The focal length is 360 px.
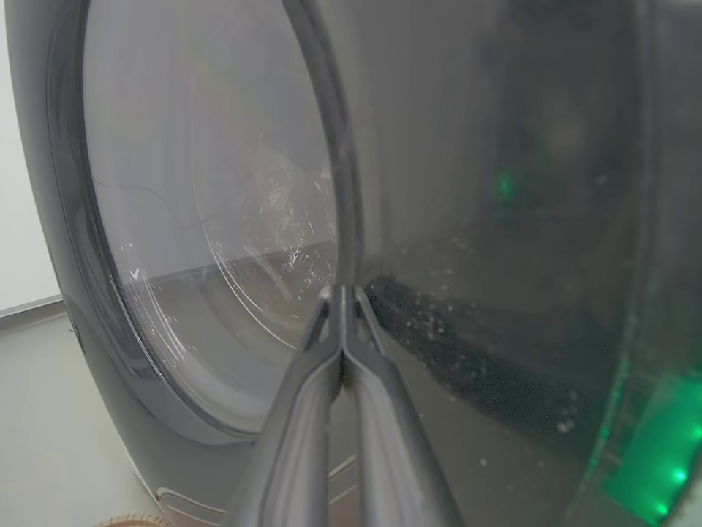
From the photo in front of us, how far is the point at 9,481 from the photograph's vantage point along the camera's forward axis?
1.562 ft

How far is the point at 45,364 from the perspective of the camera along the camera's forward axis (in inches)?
28.62

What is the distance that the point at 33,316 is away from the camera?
32.88 inches

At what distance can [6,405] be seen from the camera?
610 millimetres

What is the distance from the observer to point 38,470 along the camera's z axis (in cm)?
50.3

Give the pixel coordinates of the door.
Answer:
(190,220)

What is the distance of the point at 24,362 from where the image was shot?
2.372 feet

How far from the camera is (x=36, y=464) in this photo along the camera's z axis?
0.512 meters

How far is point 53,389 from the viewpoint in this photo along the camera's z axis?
66.1 centimetres
